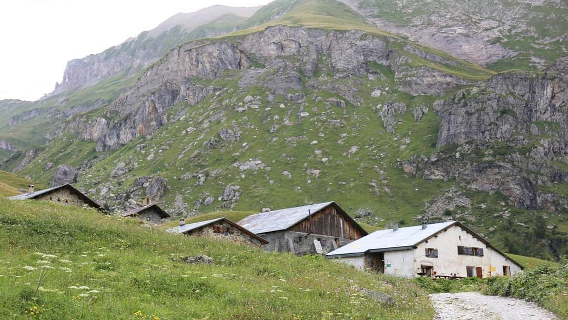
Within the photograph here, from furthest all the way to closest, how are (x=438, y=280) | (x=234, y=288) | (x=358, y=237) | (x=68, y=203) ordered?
1. (x=358, y=237)
2. (x=68, y=203)
3. (x=438, y=280)
4. (x=234, y=288)

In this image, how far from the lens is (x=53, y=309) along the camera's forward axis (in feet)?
39.3

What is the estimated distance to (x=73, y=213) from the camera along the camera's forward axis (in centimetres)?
3052

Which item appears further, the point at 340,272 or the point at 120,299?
the point at 340,272

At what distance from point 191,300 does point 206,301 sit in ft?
1.59

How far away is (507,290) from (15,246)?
23.6 m

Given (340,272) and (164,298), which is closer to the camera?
(164,298)

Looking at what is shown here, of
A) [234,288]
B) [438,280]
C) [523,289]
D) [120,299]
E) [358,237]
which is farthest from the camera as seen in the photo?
[358,237]

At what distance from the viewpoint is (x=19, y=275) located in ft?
50.1

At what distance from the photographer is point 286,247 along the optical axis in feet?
176

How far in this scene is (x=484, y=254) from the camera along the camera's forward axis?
172 feet

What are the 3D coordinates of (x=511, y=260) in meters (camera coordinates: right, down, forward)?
(26.60, 11.72, 55.12)

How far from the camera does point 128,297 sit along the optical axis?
14.4 metres

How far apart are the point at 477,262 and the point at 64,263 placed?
4540 cm

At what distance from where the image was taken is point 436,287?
114 feet

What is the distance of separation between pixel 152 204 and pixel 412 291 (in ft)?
145

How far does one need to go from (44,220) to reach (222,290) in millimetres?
13300

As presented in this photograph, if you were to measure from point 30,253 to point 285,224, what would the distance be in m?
37.6

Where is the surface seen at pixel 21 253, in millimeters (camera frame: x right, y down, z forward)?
(-10912, 3878, 19578)

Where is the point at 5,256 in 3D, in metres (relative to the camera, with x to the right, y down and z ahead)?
(-10.88, 3.77, 18.42)

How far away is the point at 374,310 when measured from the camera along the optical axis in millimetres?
16609

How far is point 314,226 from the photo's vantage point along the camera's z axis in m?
56.5

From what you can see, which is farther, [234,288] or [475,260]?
[475,260]
